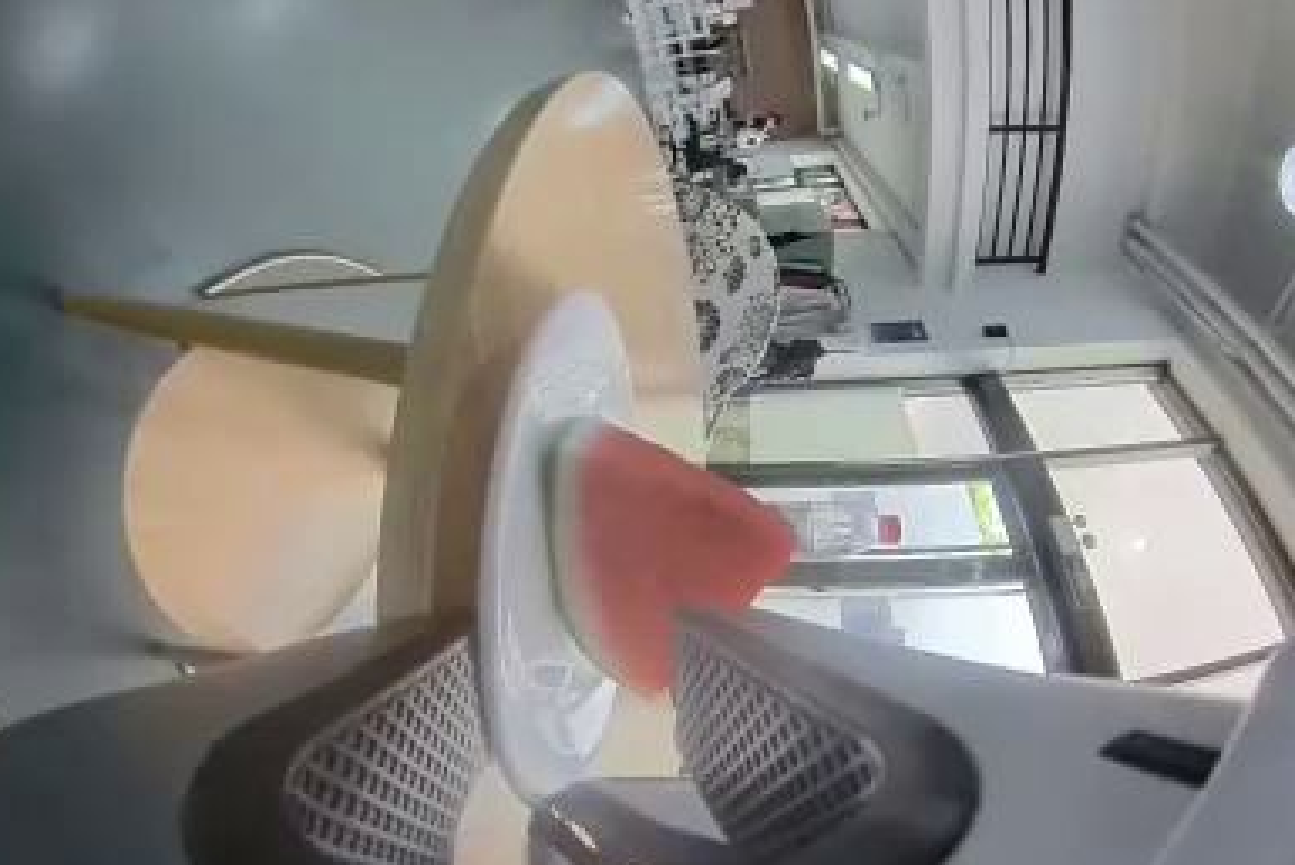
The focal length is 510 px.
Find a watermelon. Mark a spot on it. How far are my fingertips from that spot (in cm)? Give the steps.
Where the fingertips would meet: pixel (627, 598), depth ≈ 11.0 cm
Watermelon: pixel (650, 546), depth ≈ 12.6 cm
Forward = object depth − fingertip depth = 12.6 − 11.0 = 1.6 cm
Right of the fingertips ≈ 0.7 cm
Down from the fingertips ≈ -0.6 cm
Straight-line distance = √(forward² + right² + down²) = √(1.6² + 0.7² + (-0.6)²) = 1.8 cm
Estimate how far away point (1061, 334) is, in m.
2.927
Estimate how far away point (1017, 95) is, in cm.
296.7
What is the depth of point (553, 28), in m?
2.065
